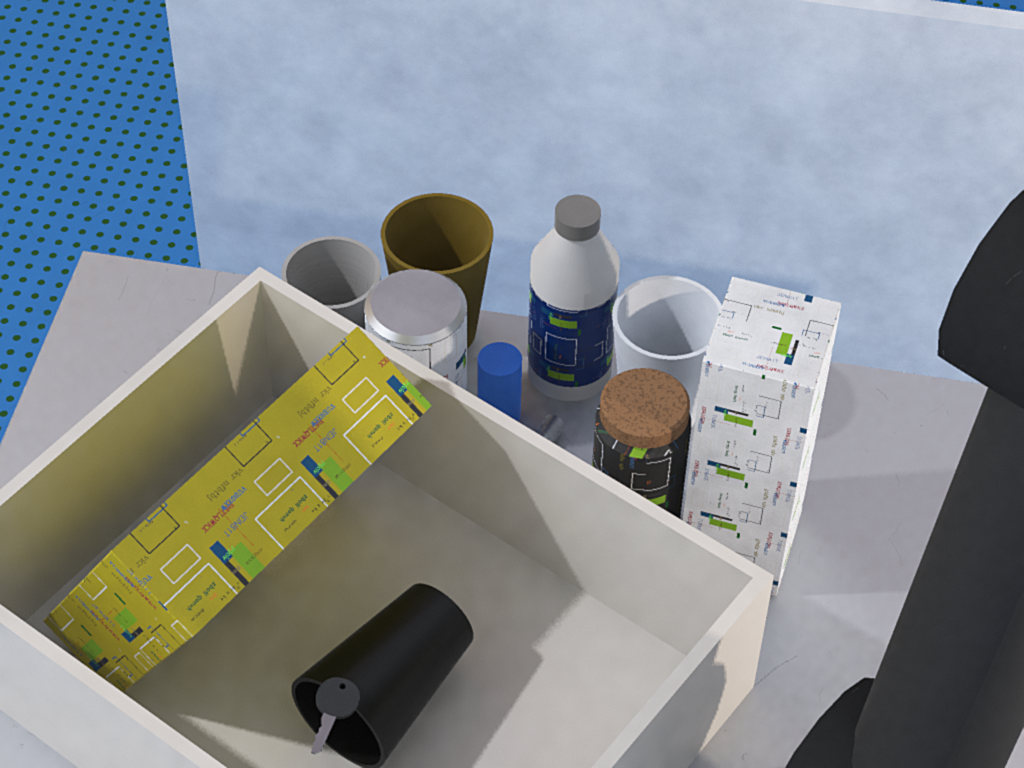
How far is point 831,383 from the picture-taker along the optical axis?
1.547 metres

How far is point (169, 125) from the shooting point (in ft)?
9.631

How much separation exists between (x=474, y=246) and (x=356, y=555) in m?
0.239

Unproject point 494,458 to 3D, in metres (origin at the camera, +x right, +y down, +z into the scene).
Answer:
(-0.011, 0.047, 1.393)

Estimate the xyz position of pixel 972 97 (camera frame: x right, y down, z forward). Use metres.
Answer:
(0.352, -0.219, 1.692)

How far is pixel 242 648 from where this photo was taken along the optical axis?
1394 millimetres

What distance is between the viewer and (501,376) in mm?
1472

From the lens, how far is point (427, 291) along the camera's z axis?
143.2 centimetres

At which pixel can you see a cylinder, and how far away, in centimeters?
(500, 378), 147.3 centimeters

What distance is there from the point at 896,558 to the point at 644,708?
11.36 inches

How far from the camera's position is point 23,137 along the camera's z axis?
2916 mm

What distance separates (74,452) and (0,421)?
4.242ft

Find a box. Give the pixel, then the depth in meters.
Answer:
(759, 420), 1.307 meters

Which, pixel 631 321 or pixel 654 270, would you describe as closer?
pixel 631 321

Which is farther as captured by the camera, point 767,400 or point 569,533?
point 569,533

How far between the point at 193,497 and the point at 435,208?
1.156 feet

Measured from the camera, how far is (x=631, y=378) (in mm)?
1370

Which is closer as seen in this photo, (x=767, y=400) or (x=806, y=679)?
(x=767, y=400)

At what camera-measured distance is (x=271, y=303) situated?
1449 mm
